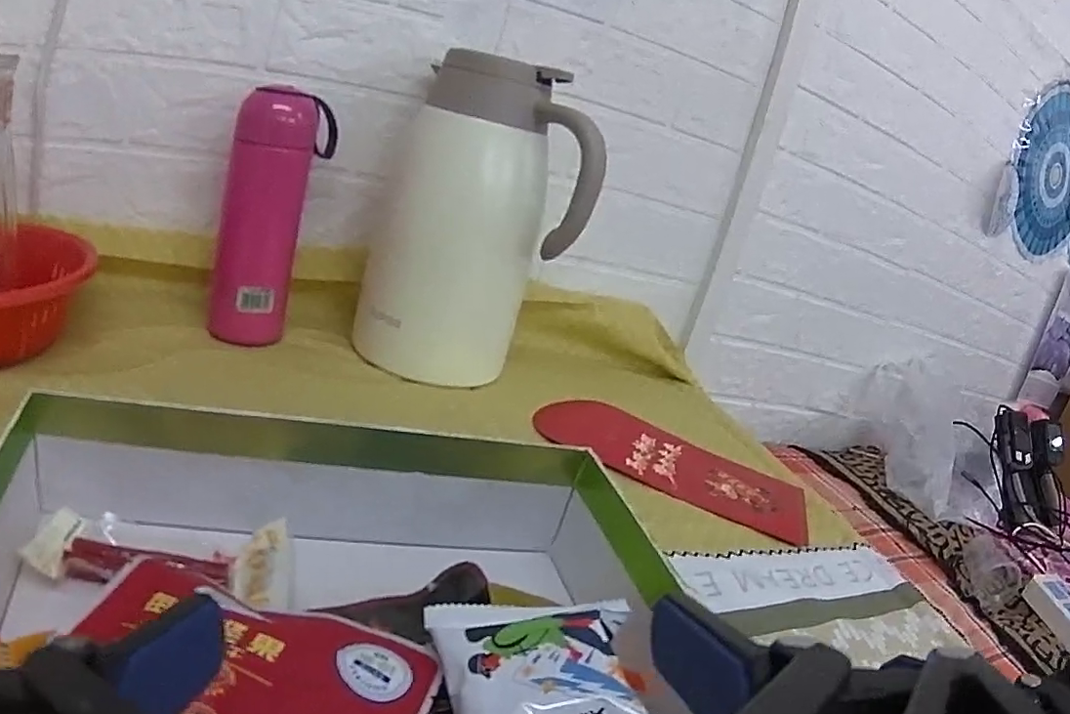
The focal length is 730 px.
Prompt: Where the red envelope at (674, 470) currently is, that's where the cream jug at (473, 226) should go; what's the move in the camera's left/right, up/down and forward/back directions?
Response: 152 mm right, then 181 mm down, then 13 mm forward

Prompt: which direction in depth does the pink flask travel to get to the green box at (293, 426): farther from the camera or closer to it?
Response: closer

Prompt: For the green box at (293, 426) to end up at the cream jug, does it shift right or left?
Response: right

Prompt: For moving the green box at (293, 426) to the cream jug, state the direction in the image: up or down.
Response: up

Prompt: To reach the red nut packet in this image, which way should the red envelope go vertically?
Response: down

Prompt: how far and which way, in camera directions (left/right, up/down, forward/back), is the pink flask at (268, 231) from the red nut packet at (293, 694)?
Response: 89 mm left, then 235 mm up, then 293 mm forward

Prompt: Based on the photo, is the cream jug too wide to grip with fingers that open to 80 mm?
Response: yep

